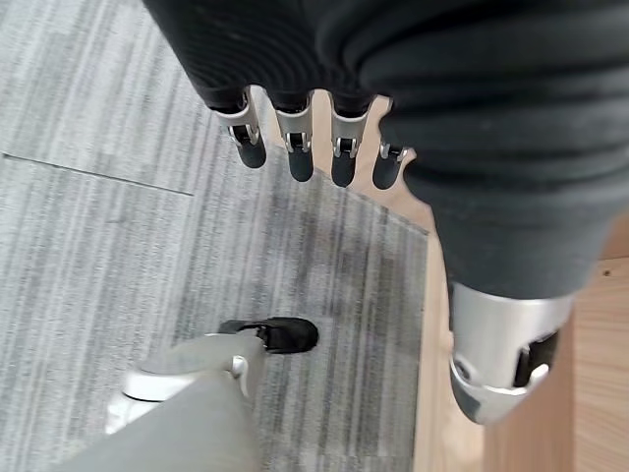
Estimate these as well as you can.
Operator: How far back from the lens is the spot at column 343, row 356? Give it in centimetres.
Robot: Approximately 54 cm.
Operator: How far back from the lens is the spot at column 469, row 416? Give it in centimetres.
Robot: Approximately 9 cm.
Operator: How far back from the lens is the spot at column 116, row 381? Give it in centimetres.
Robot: Approximately 45 cm.
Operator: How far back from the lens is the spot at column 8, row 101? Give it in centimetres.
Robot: Approximately 45 cm.
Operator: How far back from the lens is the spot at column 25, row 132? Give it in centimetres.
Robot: Approximately 46 cm.
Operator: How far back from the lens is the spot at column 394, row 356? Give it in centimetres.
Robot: Approximately 56 cm.
